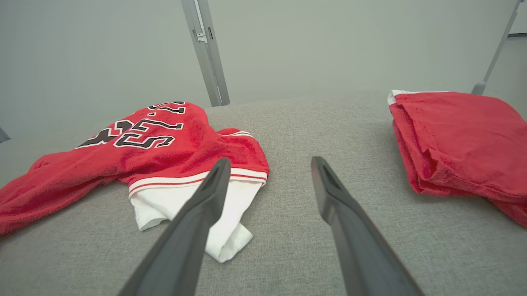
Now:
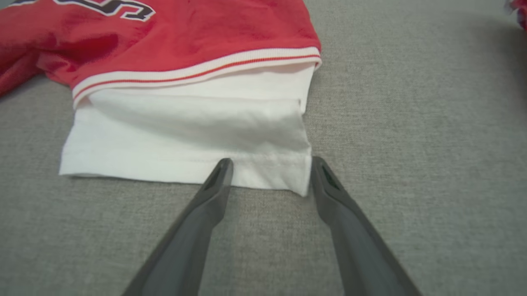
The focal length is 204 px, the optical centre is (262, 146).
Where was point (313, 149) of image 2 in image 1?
[276, 231]
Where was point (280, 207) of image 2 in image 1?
[257, 269]
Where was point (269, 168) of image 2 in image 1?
[250, 246]
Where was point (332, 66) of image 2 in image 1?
[287, 175]
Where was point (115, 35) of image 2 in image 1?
[153, 163]
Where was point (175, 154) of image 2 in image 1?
hidden
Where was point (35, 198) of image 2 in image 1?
[104, 279]
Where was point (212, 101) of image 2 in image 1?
hidden
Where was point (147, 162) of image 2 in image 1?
hidden
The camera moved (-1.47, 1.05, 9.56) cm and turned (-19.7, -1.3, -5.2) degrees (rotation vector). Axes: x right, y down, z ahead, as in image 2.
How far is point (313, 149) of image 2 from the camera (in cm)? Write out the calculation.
In image 1: (276, 231)
Lens distortion: small
With the camera's turn undone = (276, 231) rotated by (19.7, 1.3, 5.2) degrees = (275, 158)
Shift in x = 275 − 313 = -38 px
Pixels from centre = 275 − 262 = 13 px
Depth = (focal length × move right − pixels from centre × move ahead) / shift = (204 × (-1.47) − 13 × 9.56) / (-38) = (-299.88 − 124.28) / (-38) = -424.16 / (-38) = 11.2 cm
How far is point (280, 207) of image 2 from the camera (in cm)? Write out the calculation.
In image 1: (257, 269)
Lens distortion: small
With the camera's turn undone = (257, 269) rotated by (19.7, 1.3, 5.2) degrees = (255, 187)
Shift in x = 255 − 280 = -25 px
Pixels from centre = 255 − 262 = -7 px
Depth = (focal length × move right − pixels from centre × move ahead) / shift = (204 × (-1.47) − (-7) × 9.56) / (-25) = (-299.88 − (-66.92)) / (-25) = -232.96 / (-25) = 9.3 cm
